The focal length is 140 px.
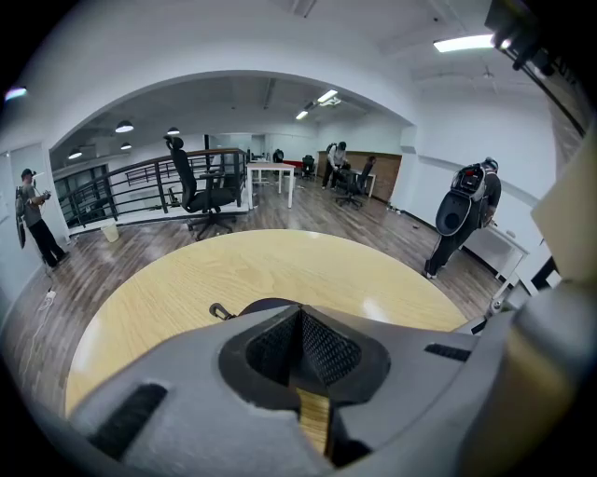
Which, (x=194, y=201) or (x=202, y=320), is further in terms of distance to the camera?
(x=194, y=201)

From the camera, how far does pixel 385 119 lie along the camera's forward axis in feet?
10.716

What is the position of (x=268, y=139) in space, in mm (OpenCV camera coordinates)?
(-1337, -4203, 5298)

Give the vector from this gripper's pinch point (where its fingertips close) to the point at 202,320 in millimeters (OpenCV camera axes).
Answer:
(-124, 49, 26)

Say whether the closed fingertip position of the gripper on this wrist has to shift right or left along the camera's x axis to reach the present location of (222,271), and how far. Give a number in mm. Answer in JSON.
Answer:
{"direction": "left", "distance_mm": 132}

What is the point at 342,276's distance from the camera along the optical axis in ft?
0.744

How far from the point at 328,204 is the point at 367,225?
44.14 inches

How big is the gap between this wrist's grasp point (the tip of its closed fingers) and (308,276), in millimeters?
113

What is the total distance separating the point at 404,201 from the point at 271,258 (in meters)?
4.221

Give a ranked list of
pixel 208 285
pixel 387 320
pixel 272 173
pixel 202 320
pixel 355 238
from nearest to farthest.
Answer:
pixel 202 320
pixel 387 320
pixel 208 285
pixel 355 238
pixel 272 173

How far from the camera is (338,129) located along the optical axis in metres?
5.124

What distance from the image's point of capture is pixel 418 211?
9.747ft

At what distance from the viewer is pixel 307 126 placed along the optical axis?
5461 millimetres

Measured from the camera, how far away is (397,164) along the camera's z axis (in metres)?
3.349

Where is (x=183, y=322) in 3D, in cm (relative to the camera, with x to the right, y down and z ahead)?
(-14.0, 10.5, 12.6)

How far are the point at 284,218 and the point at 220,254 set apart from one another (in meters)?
2.044

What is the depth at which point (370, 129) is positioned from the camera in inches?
151.68

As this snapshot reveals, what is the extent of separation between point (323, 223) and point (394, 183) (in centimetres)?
307.1

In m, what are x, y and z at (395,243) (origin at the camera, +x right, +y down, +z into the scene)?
(1.466, 0.106, 1.898)

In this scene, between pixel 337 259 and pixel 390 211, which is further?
pixel 390 211

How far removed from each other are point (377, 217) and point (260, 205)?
7.982 ft

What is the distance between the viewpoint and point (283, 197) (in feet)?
10.913

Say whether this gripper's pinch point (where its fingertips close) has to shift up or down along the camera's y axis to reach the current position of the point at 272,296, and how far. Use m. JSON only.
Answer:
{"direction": "down", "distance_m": 0.029}

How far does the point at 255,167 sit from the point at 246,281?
233.8cm

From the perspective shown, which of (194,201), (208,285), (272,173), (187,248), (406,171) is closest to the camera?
(208,285)

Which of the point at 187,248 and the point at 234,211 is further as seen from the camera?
the point at 234,211

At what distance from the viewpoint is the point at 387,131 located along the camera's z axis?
3.347 m
